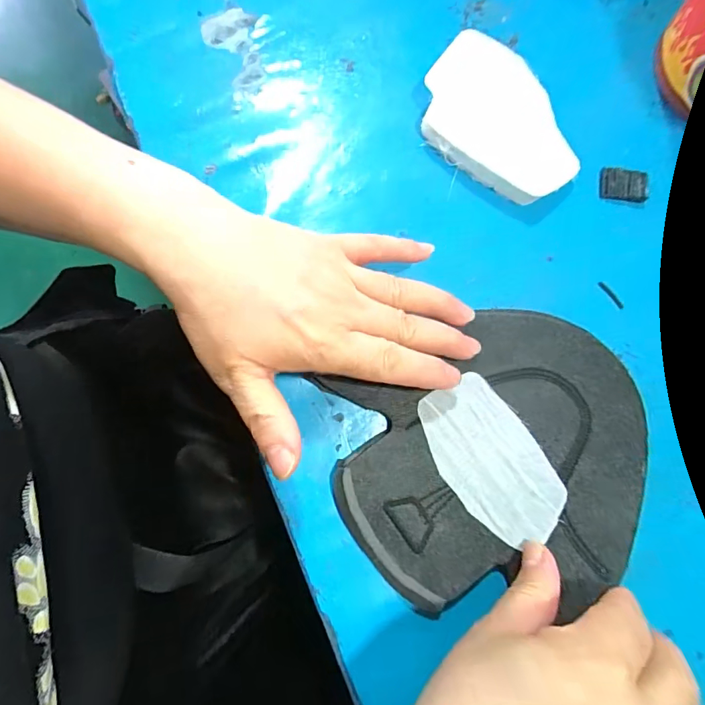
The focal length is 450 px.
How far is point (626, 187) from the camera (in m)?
0.280
